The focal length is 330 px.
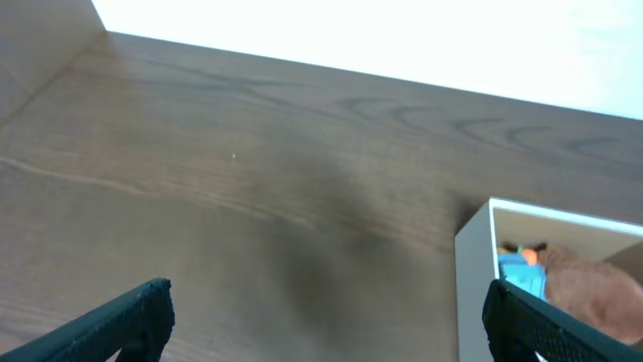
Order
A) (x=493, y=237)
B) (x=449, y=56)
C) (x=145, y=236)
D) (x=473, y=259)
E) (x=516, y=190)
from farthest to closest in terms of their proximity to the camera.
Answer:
(x=449, y=56) > (x=516, y=190) > (x=145, y=236) > (x=473, y=259) > (x=493, y=237)

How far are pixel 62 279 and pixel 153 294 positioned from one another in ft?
1.31

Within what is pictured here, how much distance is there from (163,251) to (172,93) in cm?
30.0

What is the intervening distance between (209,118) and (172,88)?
10.4 centimetres

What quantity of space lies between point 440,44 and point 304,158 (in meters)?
0.31

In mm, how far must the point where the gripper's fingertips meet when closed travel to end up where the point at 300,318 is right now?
304

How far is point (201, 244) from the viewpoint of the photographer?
1.359ft

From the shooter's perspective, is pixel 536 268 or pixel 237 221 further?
pixel 237 221

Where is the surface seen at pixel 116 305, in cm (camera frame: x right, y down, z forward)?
(-4.8, 2.9, 7.5)

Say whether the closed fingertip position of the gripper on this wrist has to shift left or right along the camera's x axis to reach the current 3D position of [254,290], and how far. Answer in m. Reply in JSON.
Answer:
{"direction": "left", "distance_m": 0.081}

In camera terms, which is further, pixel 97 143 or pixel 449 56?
pixel 449 56

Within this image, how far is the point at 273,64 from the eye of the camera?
0.63m

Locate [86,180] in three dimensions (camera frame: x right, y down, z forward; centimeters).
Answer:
(-33.6, -0.2, 45.8)

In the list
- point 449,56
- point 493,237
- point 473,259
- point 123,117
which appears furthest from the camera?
point 449,56

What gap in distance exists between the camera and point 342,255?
418 millimetres

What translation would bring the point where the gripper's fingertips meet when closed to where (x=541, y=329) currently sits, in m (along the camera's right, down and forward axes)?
(0.050, -0.001, -0.023)

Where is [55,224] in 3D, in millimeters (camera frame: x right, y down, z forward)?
(-346, 56, 417)

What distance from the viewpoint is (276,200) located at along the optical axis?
1.502ft

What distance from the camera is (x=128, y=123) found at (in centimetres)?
52.3

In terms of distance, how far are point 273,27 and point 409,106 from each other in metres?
0.28

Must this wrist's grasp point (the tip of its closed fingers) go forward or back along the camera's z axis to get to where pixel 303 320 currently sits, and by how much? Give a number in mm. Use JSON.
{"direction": "forward", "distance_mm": 276}

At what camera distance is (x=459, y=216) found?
0.46 metres

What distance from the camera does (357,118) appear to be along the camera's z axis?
22.09 inches

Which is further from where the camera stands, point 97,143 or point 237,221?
point 97,143

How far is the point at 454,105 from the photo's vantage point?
1.951ft

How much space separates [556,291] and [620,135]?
1.364 feet

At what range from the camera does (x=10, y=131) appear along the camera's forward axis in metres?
0.50
